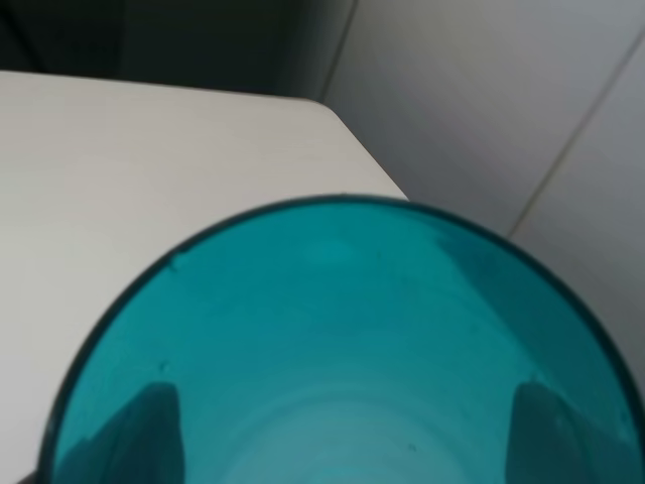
Now find how far the point at [2, 110] is from the point at [0, 184]. I need it in meters. Return JSON.
Answer: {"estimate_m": 0.09}
Which of the point at [2, 110] or the point at [10, 430] is the shorter distance from the camera? Return JSON.
Answer: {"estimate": "point at [10, 430]"}
Tell me: the point at [0, 184] or the point at [12, 330], which is nearer the camera? Return JSON.
Answer: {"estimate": "point at [12, 330]"}
What's the as-the-crow-flies distance from the point at [10, 430] to the point at [8, 224] (meters)? Return JSON.
Answer: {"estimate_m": 0.14}
